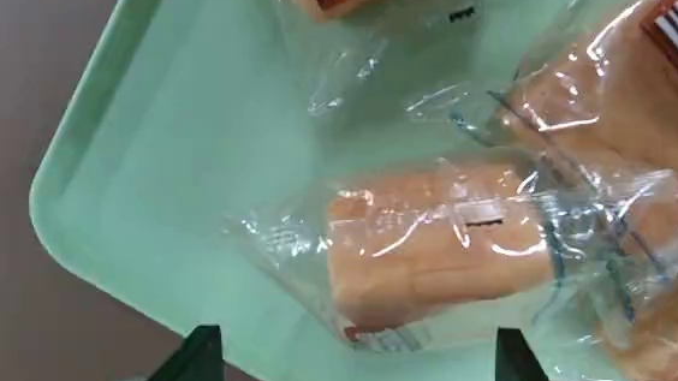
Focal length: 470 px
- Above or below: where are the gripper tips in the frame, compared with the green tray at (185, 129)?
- The gripper tips appear below the green tray at (185, 129) in the frame.
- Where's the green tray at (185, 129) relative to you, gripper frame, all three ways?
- To get to the green tray: 3.2 in left, 2.7 in up and 2.2 in forward.
